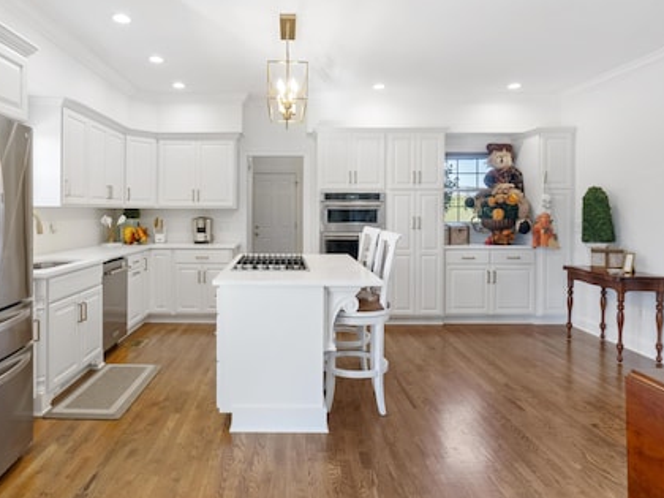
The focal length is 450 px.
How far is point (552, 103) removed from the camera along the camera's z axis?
18.7ft

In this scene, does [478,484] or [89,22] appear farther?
[89,22]

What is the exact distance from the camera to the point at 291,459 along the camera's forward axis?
97.0 inches

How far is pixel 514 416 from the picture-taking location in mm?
3111

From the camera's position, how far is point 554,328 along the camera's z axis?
5469 mm

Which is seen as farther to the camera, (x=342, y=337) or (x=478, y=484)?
(x=342, y=337)

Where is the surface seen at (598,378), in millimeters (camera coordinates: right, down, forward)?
(2052, 996, 3880)

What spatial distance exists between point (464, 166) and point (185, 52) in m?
3.63

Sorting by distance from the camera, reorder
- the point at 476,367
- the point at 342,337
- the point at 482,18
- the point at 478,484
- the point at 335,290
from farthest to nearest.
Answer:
1. the point at 342,337
2. the point at 476,367
3. the point at 482,18
4. the point at 335,290
5. the point at 478,484

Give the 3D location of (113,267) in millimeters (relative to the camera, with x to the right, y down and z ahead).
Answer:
(-1979, 166, 3873)

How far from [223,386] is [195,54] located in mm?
2930

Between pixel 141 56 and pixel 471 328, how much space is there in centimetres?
452

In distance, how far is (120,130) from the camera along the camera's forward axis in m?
4.51

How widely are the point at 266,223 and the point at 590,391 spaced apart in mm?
4062

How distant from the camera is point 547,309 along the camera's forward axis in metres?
5.52

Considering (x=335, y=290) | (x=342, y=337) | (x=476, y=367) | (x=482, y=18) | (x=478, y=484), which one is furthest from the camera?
(x=342, y=337)

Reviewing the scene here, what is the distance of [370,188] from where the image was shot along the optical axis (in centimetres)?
524

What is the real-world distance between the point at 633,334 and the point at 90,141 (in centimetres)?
541

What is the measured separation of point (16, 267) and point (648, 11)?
4.36m

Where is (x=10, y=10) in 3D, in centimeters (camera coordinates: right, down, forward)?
(-219, -162, 273)

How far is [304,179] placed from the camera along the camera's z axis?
18.5ft

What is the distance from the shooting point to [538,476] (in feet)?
8.03

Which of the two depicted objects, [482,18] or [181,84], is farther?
[181,84]
